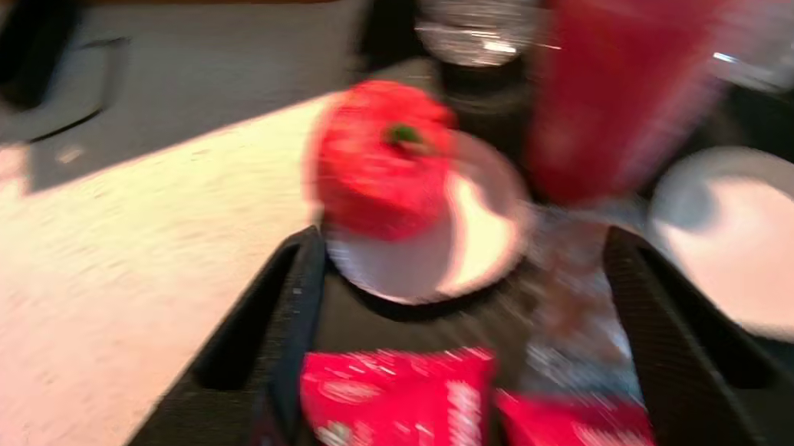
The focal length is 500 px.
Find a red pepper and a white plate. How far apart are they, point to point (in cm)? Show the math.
Red pepper: pixel (387, 140), depth ≈ 23.6 cm
White plate: pixel (427, 268), depth ≈ 27.3 cm
Difference across the image ≈ 6.5 cm
Depth difference = 27.3 - 23.6 = 3.7 cm
Distance = sqrt(difference across the image^2 + depth difference^2) = sqrt(6.5^2 + 3.7^2) = 7.5 cm
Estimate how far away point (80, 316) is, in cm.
28.2
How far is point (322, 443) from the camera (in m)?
0.219
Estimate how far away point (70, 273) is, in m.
0.294
